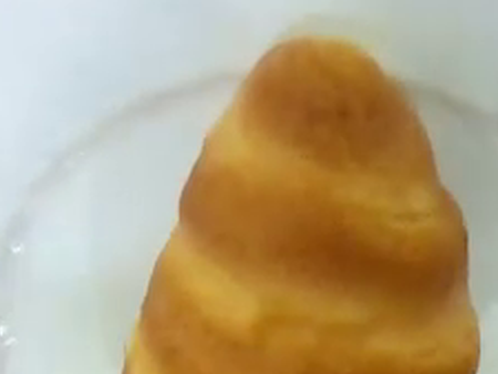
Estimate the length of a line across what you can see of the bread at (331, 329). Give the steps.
Real span ≈ 6.2 cm
Edges: (133, 329), (479, 329)
Span in pixels = 479 - 133 = 346 px
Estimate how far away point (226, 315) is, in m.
0.126
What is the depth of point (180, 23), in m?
0.132
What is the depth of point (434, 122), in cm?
13.8
